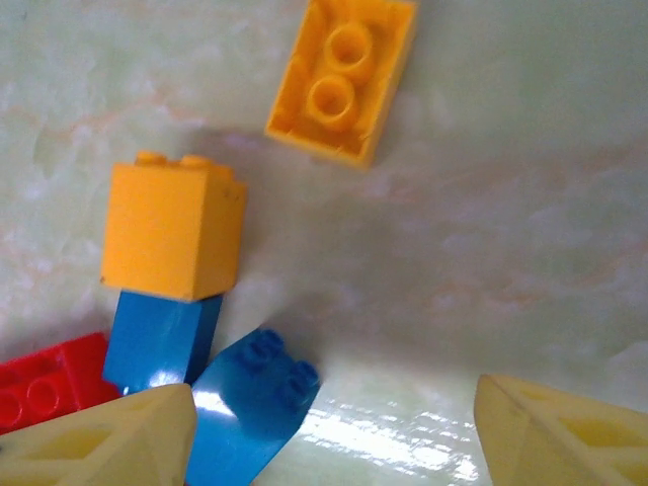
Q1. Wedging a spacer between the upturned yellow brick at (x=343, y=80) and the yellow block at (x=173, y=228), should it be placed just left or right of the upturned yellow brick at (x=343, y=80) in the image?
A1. left

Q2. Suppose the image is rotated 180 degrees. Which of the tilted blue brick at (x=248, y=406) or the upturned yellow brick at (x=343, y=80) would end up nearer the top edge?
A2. the tilted blue brick

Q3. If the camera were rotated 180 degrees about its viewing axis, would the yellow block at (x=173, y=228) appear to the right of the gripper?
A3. yes

